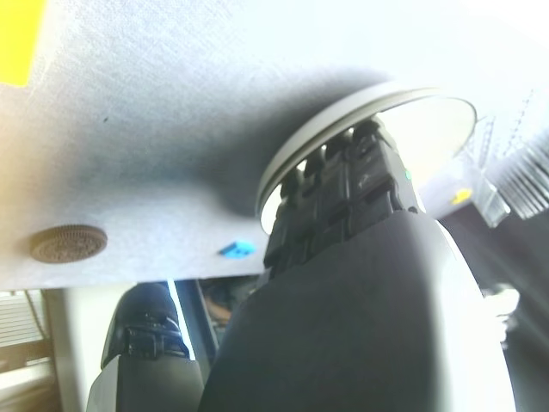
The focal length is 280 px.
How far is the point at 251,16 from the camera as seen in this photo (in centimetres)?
12.3

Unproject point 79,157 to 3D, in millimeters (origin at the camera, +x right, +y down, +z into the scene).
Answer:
(-99, -24, 152)

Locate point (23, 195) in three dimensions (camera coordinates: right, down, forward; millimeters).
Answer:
(-134, -5, 158)

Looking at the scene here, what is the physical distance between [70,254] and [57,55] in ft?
0.524

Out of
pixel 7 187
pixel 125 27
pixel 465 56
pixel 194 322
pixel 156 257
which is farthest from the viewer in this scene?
pixel 194 322

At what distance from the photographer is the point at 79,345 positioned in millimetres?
493

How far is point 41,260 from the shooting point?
21.2 centimetres

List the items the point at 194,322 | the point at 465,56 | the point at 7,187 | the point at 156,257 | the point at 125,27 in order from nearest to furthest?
the point at 125,27 < the point at 7,187 < the point at 465,56 < the point at 156,257 < the point at 194,322

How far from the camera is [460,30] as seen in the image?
0.176 metres

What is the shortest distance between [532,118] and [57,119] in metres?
0.511

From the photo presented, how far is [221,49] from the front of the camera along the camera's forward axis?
0.130m

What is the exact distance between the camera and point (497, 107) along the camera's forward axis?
0.297m

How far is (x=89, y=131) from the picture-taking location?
0.141 metres

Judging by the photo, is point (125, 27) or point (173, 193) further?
point (173, 193)

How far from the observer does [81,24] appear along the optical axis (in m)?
0.103

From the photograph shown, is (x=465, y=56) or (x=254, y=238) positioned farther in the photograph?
(x=254, y=238)

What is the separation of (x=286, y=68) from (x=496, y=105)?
269 millimetres

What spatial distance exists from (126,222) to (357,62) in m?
0.191

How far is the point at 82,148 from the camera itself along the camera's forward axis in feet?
0.483

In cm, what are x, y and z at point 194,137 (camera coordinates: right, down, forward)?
(-4.6, -4.0, 16.9)

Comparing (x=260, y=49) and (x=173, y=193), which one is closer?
(x=260, y=49)

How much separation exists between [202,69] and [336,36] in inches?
2.74

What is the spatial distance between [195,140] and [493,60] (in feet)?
0.791
